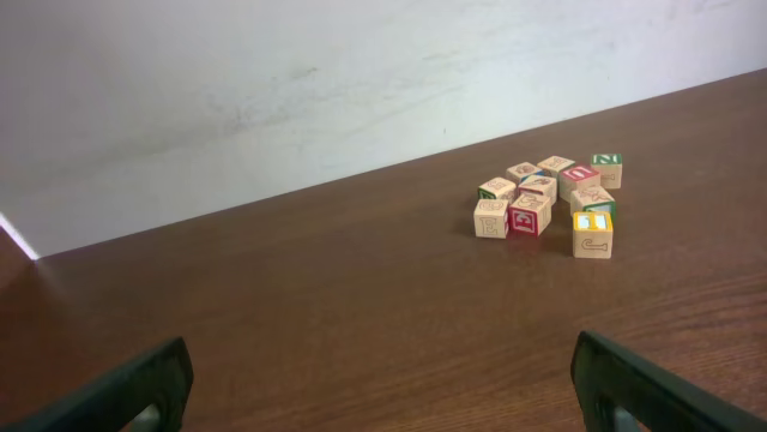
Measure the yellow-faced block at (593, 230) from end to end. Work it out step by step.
Real size ≈ 4.2 cm
Edges: (593, 211), (593, 258)
Size in the image = 258 - 211 = 47 px
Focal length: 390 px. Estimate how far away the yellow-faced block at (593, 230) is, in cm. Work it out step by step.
Distance = focal length × real size / size in the image = 390 × 4.2 / 47 = 34.9 cm
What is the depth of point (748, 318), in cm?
26.5
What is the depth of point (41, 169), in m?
0.572
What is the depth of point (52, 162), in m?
0.569
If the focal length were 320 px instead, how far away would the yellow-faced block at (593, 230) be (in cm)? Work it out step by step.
Distance = focal length × real size / size in the image = 320 × 4.2 / 47 = 28.6 cm
